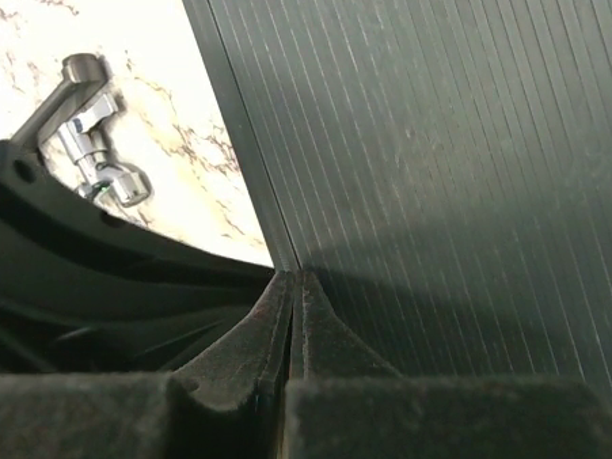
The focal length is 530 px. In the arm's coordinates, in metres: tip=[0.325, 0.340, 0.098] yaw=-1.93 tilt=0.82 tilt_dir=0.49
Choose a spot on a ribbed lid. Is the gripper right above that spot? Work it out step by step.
Ribbed lid: at (495, 86)
Going straight down, the gripper lands at: (327, 268)
Error right in the picture ≈ 0.044 m
Error up in the picture ≈ 0.055 m
Picture right, in the arm's axes = (cos(yaw), sin(yaw)) = (cos(-1.93), sin(-1.93)) = (-0.352, -0.936)
Picture up, in the arm's axes = (-sin(yaw), cos(yaw)) = (0.936, -0.352)
Move = error right · picture right + error up · picture up = 0.044 · (-0.352, -0.936) + 0.055 · (0.936, -0.352) = (0.036, -0.061) m
Goal = tip + move = (0.325, 0.340) + (0.036, -0.061) = (0.361, 0.279) m
Distance to move = √(0.036² + (-0.061)²) = 0.071 m
Lined up (within 0.02 m)? 0.071 ≥ 0.02, so no
